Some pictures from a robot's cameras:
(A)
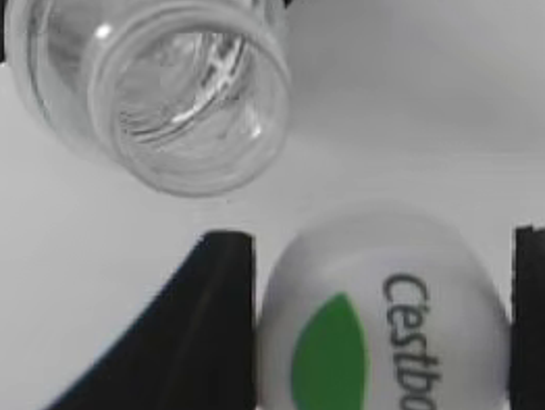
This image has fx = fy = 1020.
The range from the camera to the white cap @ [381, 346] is 118 millimetres.
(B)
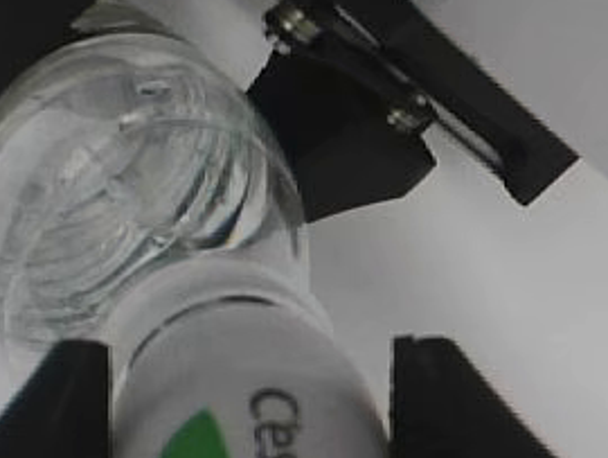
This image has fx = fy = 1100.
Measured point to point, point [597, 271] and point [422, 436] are 238 millimetres apart.
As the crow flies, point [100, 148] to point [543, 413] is 202 millimetres.
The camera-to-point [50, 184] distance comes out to 175 millimetres.
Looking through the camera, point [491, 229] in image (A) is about 351 millimetres away.
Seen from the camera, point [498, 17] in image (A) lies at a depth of 332 millimetres.
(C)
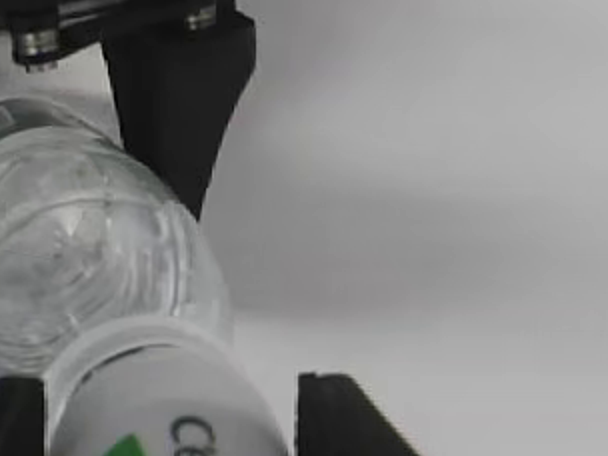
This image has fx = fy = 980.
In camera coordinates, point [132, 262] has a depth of 171 millimetres.
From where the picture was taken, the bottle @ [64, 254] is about 168 millimetres away.
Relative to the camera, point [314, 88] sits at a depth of 293 millimetres.
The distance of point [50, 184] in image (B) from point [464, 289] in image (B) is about 171 millimetres.
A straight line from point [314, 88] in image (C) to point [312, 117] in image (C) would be 8 millimetres long.
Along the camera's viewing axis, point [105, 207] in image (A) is 332 millimetres out.
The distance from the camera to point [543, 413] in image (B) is 334 millimetres.
